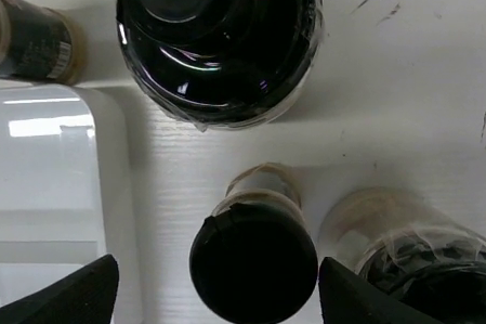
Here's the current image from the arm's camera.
required lateral move for the small dark jar at pixel (253,262) - right
the small dark jar at pixel (253,262) camera distance - 0.13 m
